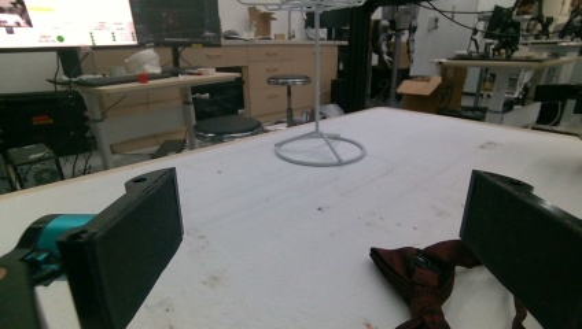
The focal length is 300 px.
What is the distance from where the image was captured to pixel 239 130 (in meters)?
1.309

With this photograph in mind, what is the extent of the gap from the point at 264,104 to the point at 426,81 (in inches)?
61.52

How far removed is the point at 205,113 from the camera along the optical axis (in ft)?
9.418

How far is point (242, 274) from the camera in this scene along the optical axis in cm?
21.3

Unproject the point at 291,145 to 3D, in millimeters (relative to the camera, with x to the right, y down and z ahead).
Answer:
(1, -30, 488)

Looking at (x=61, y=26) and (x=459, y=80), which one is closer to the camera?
(x=61, y=26)

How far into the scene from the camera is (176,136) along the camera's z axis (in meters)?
2.694

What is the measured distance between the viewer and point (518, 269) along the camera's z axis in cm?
7.3

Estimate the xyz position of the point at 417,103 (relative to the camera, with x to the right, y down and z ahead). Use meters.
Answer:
(0.941, -0.454, 2.205)

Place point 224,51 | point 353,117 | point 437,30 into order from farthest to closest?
1. point 437,30
2. point 224,51
3. point 353,117

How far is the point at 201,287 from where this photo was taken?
0.660 feet

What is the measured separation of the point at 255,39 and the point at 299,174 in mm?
2901

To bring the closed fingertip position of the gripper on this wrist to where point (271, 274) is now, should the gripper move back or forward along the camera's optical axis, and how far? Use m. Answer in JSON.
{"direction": "forward", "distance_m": 0.100}

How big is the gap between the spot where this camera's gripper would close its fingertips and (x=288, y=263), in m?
0.129

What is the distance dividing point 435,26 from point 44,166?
4041 mm

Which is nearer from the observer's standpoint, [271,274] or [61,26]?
[271,274]

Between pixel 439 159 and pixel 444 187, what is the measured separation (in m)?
0.097

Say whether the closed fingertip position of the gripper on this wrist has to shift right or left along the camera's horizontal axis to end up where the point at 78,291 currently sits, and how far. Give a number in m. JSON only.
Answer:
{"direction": "left", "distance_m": 0.049}

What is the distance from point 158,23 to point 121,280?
78.55 inches

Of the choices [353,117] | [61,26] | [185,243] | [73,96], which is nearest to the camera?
[185,243]

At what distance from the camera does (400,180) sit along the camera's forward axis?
36.2cm

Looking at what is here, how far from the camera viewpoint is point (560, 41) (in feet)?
5.207

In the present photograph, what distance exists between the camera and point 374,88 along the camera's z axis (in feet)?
11.645

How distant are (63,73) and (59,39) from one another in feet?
0.656

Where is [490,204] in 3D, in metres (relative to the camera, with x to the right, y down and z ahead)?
(0.057, 0.012, 0.084)

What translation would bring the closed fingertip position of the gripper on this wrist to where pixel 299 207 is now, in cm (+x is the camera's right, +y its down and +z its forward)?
(-0.1, 3.6, 18.8)

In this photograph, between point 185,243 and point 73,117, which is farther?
point 73,117
